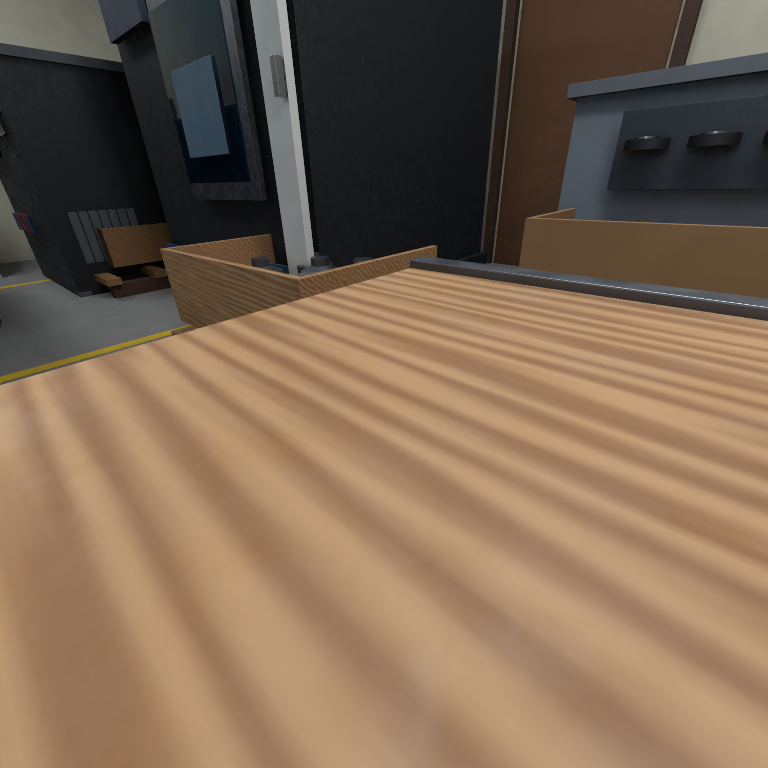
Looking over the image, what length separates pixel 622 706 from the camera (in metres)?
0.082

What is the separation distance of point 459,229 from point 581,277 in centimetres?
312.4

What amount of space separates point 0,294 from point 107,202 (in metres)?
1.556

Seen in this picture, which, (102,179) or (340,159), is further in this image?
(102,179)

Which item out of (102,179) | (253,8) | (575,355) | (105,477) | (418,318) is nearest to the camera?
(105,477)

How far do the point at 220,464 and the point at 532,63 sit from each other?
16.032 ft

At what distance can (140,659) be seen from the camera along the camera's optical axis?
9.2cm

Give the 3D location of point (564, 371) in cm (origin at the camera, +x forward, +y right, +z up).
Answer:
(22.0, 10.5, 0.7)

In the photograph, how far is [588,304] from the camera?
32.9cm

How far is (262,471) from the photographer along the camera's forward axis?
0.151m

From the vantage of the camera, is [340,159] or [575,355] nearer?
[575,355]

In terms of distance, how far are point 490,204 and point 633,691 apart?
488.2 cm

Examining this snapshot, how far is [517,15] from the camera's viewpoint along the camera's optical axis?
355.5cm

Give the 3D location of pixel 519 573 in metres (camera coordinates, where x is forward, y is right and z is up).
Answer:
(0.109, 0.039, -0.055)

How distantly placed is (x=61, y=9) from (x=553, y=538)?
8568mm

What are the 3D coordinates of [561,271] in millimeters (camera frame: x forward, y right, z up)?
(1930, 906, 574)

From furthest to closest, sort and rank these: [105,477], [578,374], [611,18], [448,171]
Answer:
[611,18] → [448,171] → [578,374] → [105,477]

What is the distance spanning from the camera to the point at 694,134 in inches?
78.99

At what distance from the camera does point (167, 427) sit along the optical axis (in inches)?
7.08

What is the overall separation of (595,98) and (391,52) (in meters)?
1.250

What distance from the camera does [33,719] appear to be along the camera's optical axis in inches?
3.24

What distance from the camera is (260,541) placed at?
0.121m

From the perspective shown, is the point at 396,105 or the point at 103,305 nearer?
the point at 396,105
